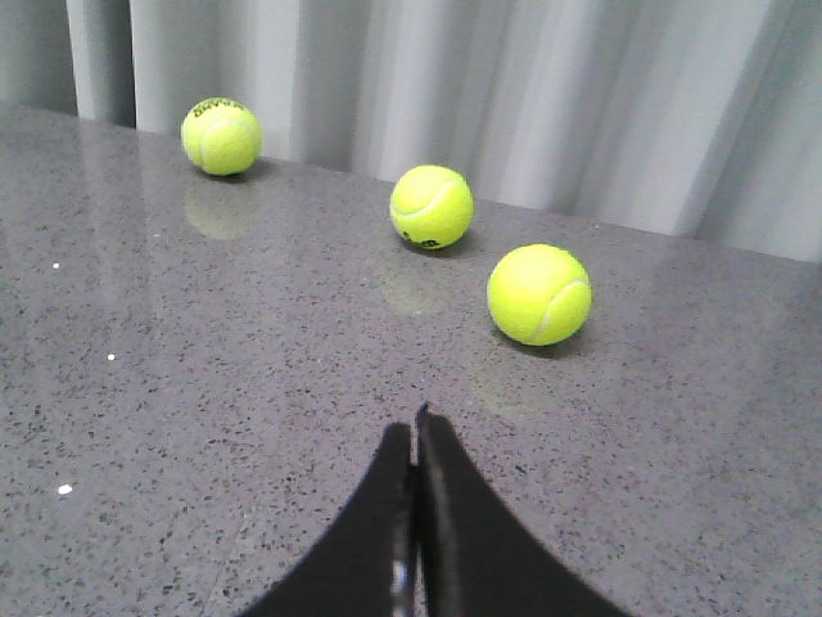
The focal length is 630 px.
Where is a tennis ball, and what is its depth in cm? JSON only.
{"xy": [537, 283], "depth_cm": 39.4}
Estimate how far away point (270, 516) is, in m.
0.28
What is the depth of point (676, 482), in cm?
33.7
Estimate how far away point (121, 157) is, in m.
0.59
